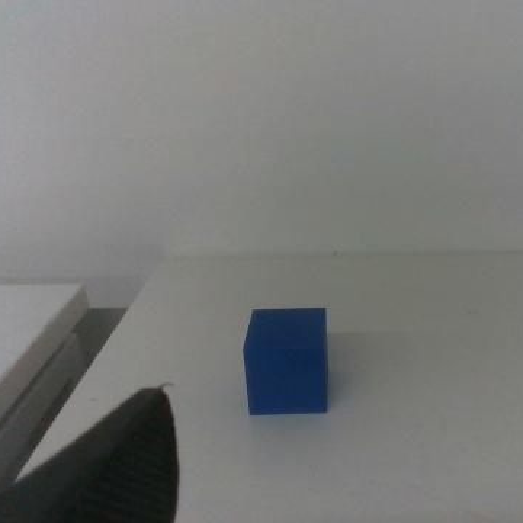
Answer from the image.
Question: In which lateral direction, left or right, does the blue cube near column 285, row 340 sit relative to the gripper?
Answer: left

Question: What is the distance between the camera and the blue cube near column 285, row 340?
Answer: 41.2 cm

